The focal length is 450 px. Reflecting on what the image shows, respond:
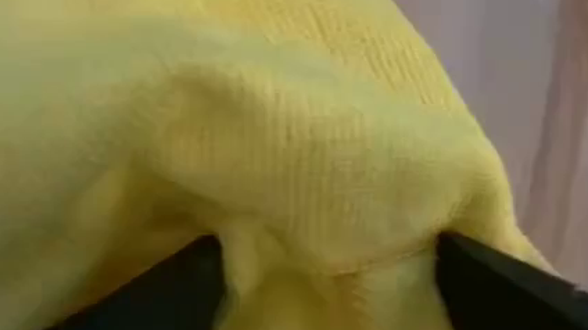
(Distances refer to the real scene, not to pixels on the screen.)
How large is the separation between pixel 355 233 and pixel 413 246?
0.046 feet

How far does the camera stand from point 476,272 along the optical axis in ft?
0.288

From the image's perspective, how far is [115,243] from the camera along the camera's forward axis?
98 millimetres

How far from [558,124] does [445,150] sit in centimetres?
3.8

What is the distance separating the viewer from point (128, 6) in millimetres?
103

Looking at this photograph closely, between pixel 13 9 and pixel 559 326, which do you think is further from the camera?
pixel 13 9

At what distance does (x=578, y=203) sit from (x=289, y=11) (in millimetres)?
81

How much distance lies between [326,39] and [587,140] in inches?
2.69

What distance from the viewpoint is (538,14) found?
117 mm

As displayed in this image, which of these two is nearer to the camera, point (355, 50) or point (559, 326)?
point (559, 326)

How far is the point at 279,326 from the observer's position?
97 millimetres

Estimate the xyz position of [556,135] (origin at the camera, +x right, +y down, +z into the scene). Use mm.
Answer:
(64, -7, 110)

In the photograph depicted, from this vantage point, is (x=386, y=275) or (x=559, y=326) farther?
(x=386, y=275)

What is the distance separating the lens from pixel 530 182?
0.108m

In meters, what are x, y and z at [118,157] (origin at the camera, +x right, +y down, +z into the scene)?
(-0.036, -0.002, 0.093)

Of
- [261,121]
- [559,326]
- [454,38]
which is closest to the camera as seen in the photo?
[559,326]

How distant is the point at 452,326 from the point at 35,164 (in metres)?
0.094

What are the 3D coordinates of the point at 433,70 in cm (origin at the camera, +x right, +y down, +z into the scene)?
(3.2, -2.2, 10.3)

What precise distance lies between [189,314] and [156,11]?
66 millimetres

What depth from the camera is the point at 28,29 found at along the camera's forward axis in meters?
0.100

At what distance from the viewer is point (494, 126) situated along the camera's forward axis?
112mm

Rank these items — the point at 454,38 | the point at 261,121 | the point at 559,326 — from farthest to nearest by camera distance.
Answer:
the point at 454,38, the point at 261,121, the point at 559,326

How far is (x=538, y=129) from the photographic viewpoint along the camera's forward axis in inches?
4.36
